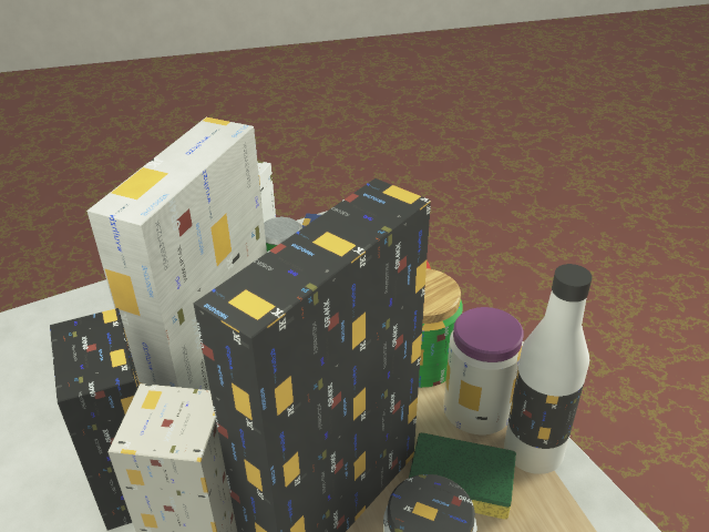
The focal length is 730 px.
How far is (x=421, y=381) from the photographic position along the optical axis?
31.91 inches

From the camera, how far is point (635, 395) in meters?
1.87

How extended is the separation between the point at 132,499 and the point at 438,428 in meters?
0.34

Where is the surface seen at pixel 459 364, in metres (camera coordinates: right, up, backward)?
(0.103, -0.097, -0.720)

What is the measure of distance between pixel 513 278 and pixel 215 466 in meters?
1.78

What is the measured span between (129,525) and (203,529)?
5.85 inches

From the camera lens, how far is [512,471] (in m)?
0.70

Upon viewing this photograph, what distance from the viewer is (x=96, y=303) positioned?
0.94 m

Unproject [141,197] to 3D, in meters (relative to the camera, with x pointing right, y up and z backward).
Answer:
(-0.187, 0.060, -0.631)

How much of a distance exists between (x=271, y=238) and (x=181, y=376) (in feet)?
0.63

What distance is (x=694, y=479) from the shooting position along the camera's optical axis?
166.9 centimetres

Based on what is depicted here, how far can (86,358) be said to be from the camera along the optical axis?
608 mm

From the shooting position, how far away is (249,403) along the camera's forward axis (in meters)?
0.49

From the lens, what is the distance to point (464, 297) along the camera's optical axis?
2.17 metres

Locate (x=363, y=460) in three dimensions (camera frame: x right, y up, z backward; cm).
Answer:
(0.8, -17.4, -65.0)

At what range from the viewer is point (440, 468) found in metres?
0.71

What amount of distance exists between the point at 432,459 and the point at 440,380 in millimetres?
120

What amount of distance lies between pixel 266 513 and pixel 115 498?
181 mm
